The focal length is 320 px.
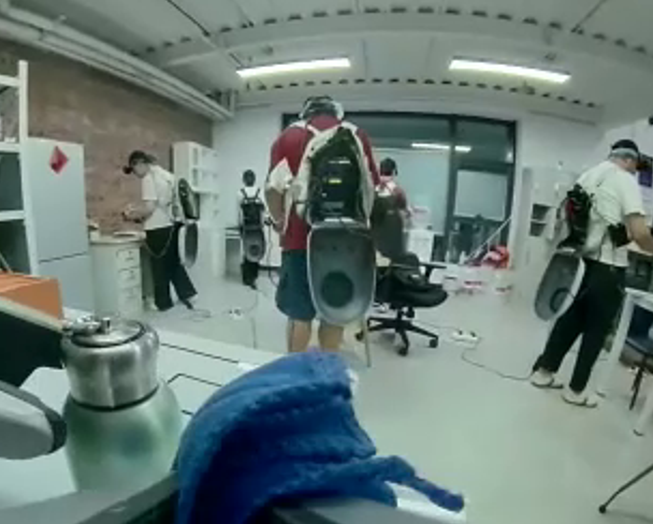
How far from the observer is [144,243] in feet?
9.175

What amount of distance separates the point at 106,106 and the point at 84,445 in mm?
3938

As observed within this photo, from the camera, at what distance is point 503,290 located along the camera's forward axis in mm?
4653

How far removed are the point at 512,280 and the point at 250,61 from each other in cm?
452.7

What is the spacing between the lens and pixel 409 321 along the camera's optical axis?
285.6 cm

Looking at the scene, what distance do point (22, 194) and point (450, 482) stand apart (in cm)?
281.5

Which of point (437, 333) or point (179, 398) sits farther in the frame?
point (437, 333)

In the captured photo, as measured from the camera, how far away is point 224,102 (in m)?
4.920

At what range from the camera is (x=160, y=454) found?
136mm

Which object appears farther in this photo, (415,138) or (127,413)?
(415,138)

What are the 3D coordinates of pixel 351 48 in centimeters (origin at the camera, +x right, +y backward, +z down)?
(41.3, -371.7, -251.5)

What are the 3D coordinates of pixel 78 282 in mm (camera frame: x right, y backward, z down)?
(-1850, -1976, 104)

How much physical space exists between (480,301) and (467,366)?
2.050 meters

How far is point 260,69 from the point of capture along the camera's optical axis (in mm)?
3408

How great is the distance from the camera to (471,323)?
3.409 metres

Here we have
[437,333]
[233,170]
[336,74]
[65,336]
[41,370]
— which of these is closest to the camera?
[65,336]

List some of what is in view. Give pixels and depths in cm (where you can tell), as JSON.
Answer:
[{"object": "cloth", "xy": [252, 452]}, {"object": "bottle", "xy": [108, 396], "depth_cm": 12.4}]

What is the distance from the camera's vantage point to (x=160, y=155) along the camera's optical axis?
3.855m
